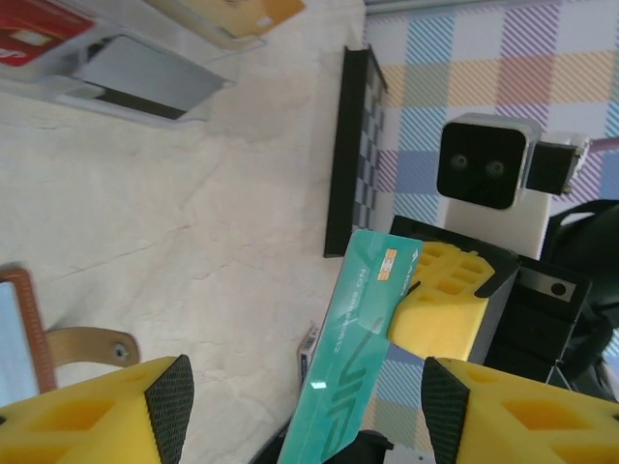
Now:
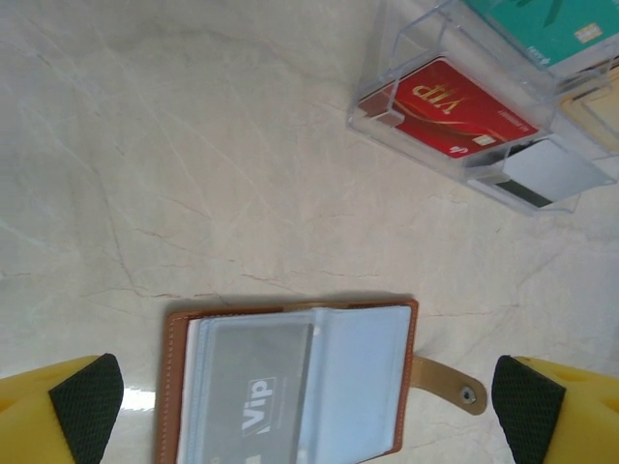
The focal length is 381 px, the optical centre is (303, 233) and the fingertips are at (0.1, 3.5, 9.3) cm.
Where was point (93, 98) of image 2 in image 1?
out of view
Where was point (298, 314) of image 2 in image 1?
out of view
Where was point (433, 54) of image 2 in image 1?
out of view
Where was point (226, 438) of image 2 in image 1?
out of view
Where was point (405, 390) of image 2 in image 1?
[48, 374]
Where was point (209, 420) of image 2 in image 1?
out of view
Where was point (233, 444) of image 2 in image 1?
out of view
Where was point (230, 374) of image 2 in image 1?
out of view
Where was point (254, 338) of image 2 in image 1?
out of view
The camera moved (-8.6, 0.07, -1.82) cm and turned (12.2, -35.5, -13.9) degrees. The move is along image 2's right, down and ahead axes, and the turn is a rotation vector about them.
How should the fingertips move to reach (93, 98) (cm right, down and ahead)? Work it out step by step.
Same point in image 1: out of view, so can't triangulate
Depth by eye ≈ 14.6 cm
Right of the camera ≈ -8.2 cm
Down from the camera ≈ -5.2 cm
Offset = (right, down, depth) - fingertips = (-8.2, -5.2, 14.6) - (0.1, 3.5, 9.3) = (-8.3, -8.7, 5.3) cm
Would the fingertips close on that exact spot? no
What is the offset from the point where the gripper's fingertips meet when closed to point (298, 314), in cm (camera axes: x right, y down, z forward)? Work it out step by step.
Same point in image 1: out of view, so can't triangulate
Depth by eye ≈ 19.6 cm
Right of the camera = (x - centre x) * depth / focal length = (298 - 303) * 19.6 / 381 = -0.3 cm
Down from the camera = (y - centre y) * depth / focal length = (314 - 233) * 19.6 / 381 = 4.2 cm
Offset = (right, down, depth) - fingertips = (-0.3, 4.2, 19.6) - (0.1, 3.5, 9.3) = (-0.4, 0.7, 10.3) cm
Would the fingertips close on that exact spot? no
